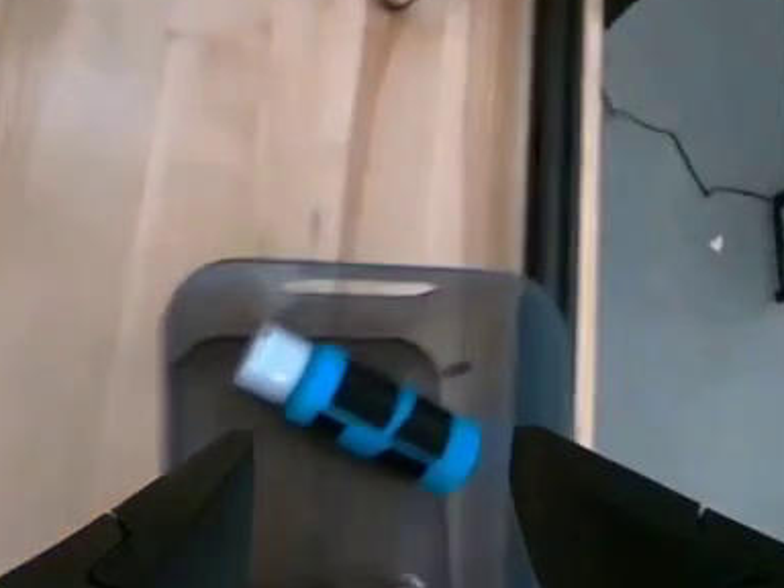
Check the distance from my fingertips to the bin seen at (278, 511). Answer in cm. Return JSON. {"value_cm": 17.6}
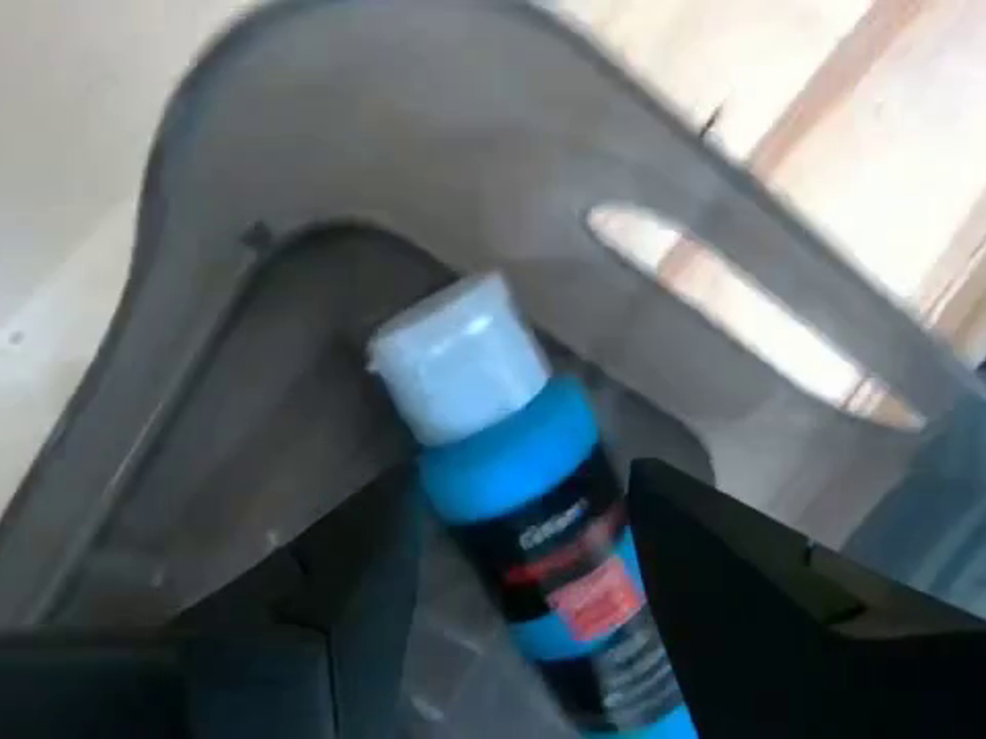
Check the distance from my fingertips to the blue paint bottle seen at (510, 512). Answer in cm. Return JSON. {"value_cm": 0.7}
